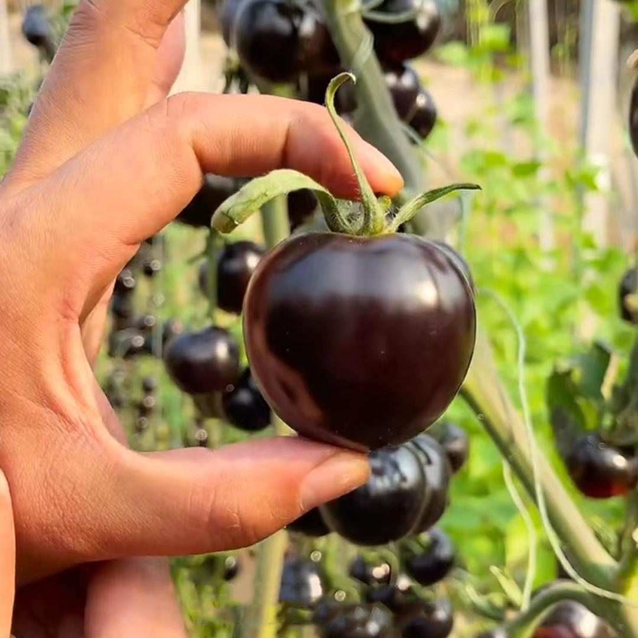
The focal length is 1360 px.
- The black tomato @ column 358, row 336 — how wide is it in reality? Report lengths in centimetres.
- Probably around 5.4 centimeters.
- What's the real length of the green calyx @ column 332, row 208, longest dimension? Report lengths in centimetres.
- Roughly 6.2 centimeters.
- Taking depth into account, what's the distance between the black tomato @ column 358, row 336 and the green calyx @ column 332, row 208? Report lengths in centimetres.
- Straight line: 3.2 centimeters.
- Quick one: depth of the green calyx @ column 332, row 208? Report lengths in centimetres.
- Approximately 32.4 centimeters.
